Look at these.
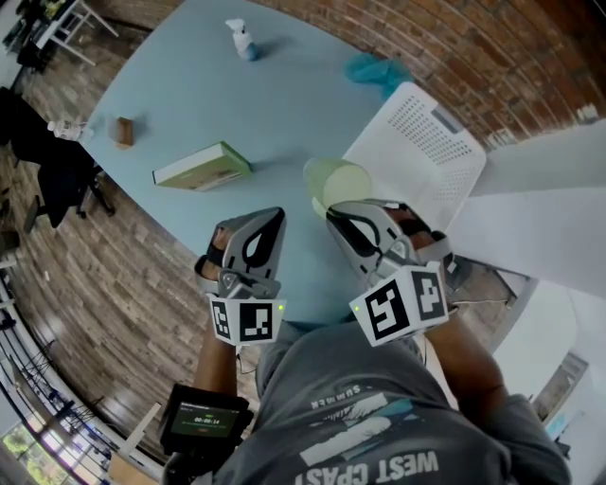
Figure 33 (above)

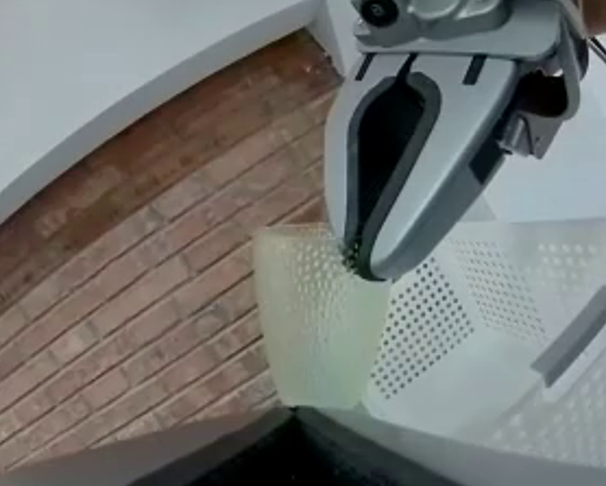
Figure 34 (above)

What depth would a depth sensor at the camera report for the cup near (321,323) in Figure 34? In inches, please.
Close to 5.6in.

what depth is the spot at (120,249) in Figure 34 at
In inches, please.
I'd estimate 22.9in.

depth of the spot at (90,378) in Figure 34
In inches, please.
The spot at (90,378) in Figure 34 sits about 22.3in away.

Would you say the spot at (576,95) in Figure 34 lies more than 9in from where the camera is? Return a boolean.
False

